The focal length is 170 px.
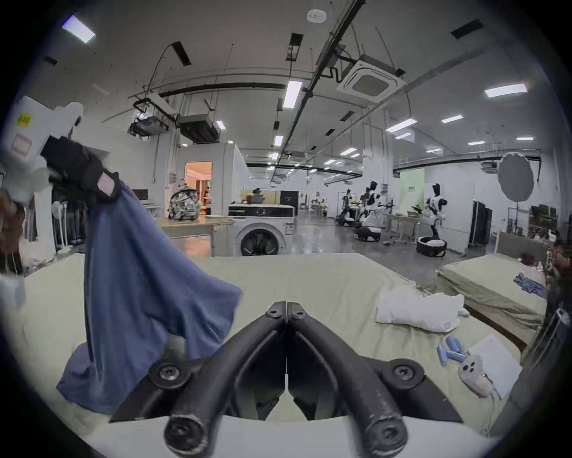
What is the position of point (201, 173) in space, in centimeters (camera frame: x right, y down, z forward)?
(-339.4, -221.7, 602.5)

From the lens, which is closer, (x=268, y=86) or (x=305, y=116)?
(x=268, y=86)

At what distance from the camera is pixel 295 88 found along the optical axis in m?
2.863

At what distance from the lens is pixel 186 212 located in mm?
1182

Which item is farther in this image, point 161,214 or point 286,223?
point 161,214

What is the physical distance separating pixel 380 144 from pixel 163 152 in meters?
8.417

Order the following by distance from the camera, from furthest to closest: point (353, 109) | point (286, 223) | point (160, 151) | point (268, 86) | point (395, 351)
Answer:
1. point (353, 109)
2. point (160, 151)
3. point (268, 86)
4. point (286, 223)
5. point (395, 351)

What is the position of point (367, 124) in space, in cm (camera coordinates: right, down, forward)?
(339.2, -433.7, 566.7)

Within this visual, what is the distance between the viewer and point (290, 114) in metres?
6.413

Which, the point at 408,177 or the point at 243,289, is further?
the point at 408,177

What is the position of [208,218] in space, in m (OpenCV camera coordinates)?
(-0.649, -0.090, 1.328)

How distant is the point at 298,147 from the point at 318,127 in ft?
5.006

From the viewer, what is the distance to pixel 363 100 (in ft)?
15.834

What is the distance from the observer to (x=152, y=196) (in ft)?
15.788

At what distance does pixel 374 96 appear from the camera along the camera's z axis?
2525 mm

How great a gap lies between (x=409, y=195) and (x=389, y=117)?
4.236m

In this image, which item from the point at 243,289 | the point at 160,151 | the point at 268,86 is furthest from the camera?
the point at 160,151

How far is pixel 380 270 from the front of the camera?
0.783 m

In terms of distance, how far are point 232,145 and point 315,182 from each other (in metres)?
4.007

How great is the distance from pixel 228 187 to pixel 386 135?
22.323 ft

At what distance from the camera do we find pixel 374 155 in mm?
5800

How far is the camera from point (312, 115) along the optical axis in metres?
6.679

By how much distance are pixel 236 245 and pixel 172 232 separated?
0.596 metres
